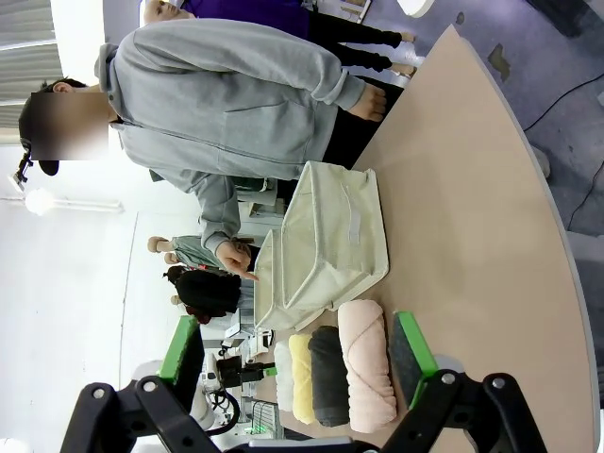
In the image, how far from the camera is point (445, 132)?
1.446ft

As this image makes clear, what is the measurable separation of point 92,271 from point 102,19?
335.8cm

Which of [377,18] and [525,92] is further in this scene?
[377,18]

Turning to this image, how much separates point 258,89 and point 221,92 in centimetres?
8.0

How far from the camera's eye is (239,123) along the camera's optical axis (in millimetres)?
706

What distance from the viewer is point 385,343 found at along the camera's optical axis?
532 millimetres

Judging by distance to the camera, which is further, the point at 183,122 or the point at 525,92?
the point at 525,92

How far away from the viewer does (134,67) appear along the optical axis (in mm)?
580

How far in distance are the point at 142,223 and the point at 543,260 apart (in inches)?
206.38

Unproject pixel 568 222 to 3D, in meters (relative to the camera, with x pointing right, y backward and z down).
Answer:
(0.881, -0.895, -0.037)

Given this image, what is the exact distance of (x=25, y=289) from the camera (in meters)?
3.51

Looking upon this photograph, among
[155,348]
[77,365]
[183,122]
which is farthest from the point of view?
[155,348]

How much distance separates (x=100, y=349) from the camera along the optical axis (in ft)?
12.25

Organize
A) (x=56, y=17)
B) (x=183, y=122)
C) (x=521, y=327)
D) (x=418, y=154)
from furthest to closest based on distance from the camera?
1. (x=56, y=17)
2. (x=183, y=122)
3. (x=418, y=154)
4. (x=521, y=327)

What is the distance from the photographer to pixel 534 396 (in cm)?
25.8

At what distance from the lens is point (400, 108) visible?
1.854ft

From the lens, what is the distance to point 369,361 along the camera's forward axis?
0.50m

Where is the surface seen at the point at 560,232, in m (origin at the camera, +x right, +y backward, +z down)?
(0.244, -0.261, -0.001)

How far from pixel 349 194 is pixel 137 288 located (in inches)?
178.26

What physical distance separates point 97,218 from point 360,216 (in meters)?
5.01

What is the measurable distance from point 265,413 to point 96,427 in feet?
8.34

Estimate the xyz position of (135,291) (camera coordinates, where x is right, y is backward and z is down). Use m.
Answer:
(-2.340, -4.332, 0.802)

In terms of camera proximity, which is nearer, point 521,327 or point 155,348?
point 521,327
